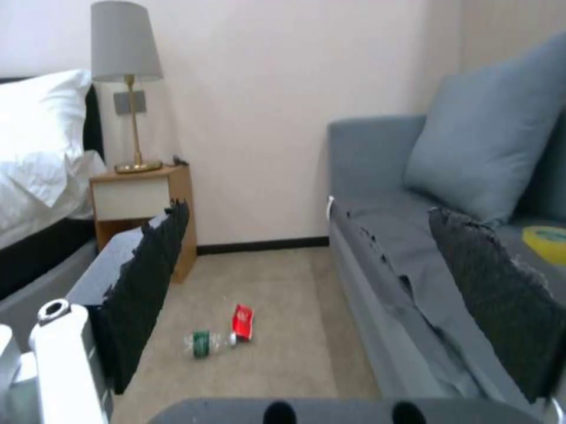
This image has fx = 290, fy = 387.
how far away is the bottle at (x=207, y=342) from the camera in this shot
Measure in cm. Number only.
100.3
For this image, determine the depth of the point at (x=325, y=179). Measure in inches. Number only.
68.8
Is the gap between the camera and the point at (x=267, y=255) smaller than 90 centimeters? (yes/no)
No
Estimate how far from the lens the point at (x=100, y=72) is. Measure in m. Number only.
1.310
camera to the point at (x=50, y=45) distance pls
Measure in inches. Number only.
63.0
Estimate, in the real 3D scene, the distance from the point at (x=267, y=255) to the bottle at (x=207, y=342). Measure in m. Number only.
0.774
